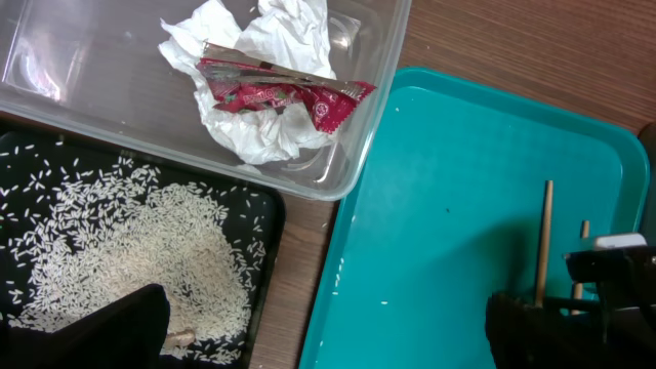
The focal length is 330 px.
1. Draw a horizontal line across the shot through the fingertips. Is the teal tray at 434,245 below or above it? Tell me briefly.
In the shot, the teal tray at 434,245 is above the fingertips.
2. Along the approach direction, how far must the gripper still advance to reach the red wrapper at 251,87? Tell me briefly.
About 193 mm.
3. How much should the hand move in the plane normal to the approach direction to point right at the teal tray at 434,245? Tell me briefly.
The gripper should go 104 mm right and 126 mm down.
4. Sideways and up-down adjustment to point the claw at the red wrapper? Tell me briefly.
59 mm left and 27 mm up in the tool frame.
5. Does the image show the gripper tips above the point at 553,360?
Yes.
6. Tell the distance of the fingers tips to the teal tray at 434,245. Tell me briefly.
Close to 258 mm.
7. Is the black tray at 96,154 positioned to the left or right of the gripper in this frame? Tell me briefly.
Going by the photo, left.
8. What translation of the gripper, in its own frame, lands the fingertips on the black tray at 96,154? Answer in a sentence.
Move the gripper 207 mm left, 32 mm down and 205 mm forward.
